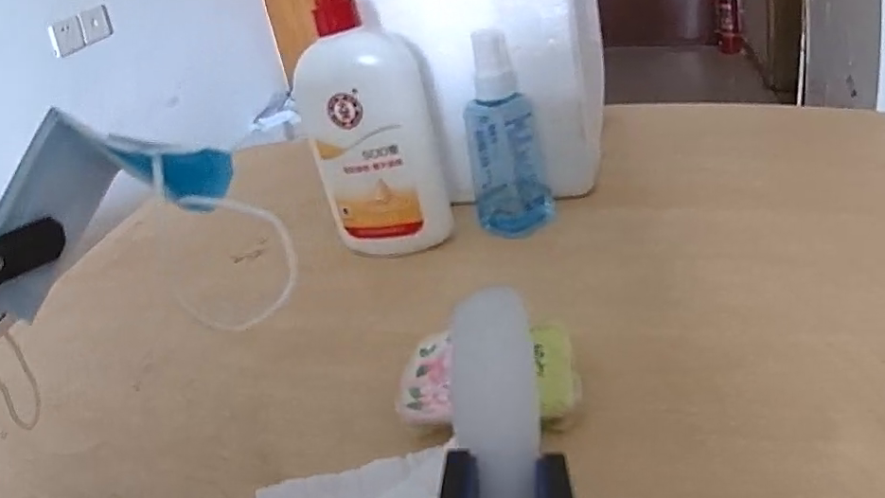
1. So that the arms' paths don't cross, which object should the left-hand arm in the image handle, the small blue spray bottle at [515, 203] or the pump soap bottle at [358, 87]?
the pump soap bottle
2. Which way should I push the small blue spray bottle at [515, 203] to get it closer to the pump soap bottle at [358, 87]: left or right, from the camera's view?
left
3. Reading the image line by line, starting at the top like a page of text, which of the small blue spray bottle at [515, 203] or the pump soap bottle at [358, 87] comes later?
the small blue spray bottle
